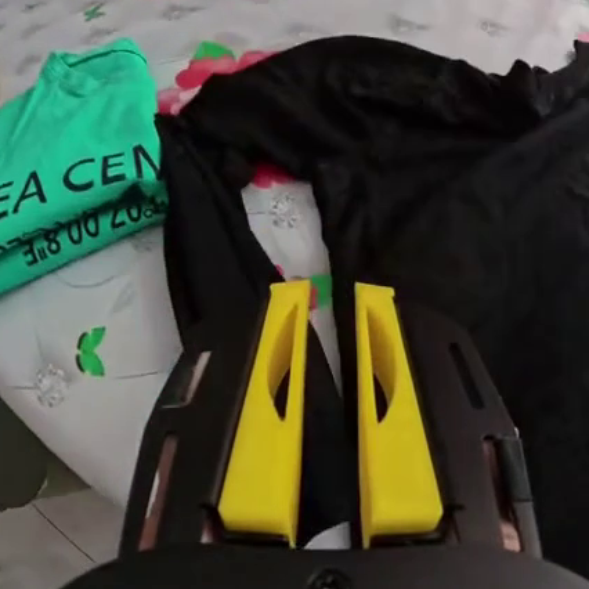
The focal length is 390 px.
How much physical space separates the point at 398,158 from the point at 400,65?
0.14 m

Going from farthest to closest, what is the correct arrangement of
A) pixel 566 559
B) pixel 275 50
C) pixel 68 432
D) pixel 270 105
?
pixel 275 50 > pixel 270 105 > pixel 68 432 > pixel 566 559

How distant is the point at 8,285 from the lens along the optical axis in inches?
11.96

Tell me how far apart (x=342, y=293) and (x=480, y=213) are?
5.23 inches

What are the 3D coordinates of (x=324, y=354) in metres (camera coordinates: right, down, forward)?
(0.020, 0.042, 0.268)

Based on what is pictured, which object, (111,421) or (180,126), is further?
(180,126)

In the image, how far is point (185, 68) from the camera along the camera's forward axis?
0.41 metres

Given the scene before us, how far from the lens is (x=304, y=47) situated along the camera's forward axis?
365 millimetres

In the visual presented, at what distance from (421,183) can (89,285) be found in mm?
294

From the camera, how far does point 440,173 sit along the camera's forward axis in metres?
0.30

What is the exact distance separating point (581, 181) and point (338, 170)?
0.23 m

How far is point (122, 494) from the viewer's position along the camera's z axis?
25.8cm

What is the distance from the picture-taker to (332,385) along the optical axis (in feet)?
0.82

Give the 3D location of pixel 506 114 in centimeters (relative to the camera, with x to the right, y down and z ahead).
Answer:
(20.9, -18.3, 32.5)

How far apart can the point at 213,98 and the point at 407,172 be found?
19.6cm

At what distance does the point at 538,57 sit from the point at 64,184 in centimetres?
55.1

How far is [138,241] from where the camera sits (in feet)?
1.07

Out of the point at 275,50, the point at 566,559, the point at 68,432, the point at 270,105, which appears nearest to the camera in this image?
the point at 566,559

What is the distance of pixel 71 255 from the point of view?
31.3 cm

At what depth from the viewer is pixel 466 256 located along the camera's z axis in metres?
0.28

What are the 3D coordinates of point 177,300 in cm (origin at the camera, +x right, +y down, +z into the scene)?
(-8.3, 0.4, 26.9)

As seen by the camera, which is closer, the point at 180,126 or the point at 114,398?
the point at 114,398

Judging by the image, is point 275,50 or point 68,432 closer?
point 68,432
